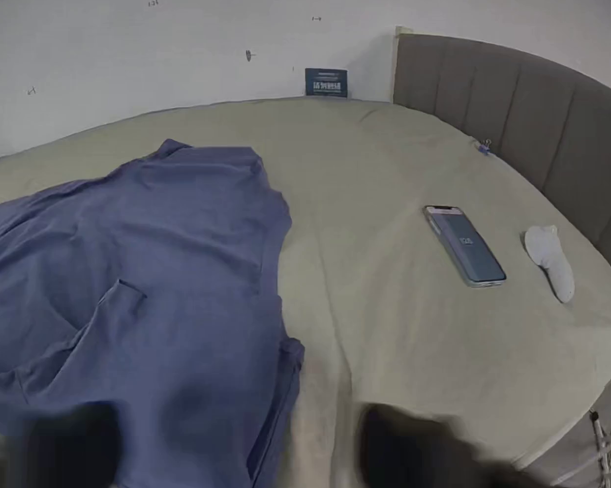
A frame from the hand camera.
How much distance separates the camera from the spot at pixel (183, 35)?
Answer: Around 82.0 cm.
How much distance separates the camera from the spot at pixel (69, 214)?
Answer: Around 31.8 cm.
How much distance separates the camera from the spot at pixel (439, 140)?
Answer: Around 61.2 cm.
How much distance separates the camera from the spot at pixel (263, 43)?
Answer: Around 92.2 cm.
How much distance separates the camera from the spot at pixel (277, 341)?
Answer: Around 21.3 cm.
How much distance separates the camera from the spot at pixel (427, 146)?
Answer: Around 58.2 cm.
